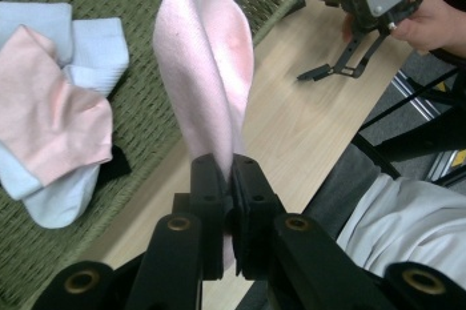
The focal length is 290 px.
Swinging the camera to the right, is the white sock @ [97, 67] lost from view earlier or later than the middle of the current shot?
Answer: Earlier.
If the robot was trying to centre the pink cloth sock @ [48, 116], did its aim overshoot to the right?
Answer: Yes.
With pixel rows counted downward from the top edge, which has the smaller row number, the white sock @ [97, 67] or the pink cloth sock @ [48, 116]?
Answer: The white sock.
